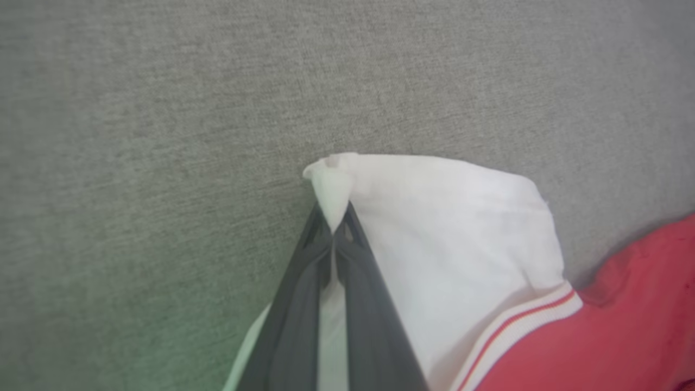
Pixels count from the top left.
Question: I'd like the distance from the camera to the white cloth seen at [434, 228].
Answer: 11.8 cm

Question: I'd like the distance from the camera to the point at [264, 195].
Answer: 10.6 cm

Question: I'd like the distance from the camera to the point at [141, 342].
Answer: 9.1 cm

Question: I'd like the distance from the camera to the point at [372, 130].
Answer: 12.2 cm

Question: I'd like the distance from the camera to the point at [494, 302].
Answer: 12.6 cm

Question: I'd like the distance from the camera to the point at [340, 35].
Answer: 12.1 cm

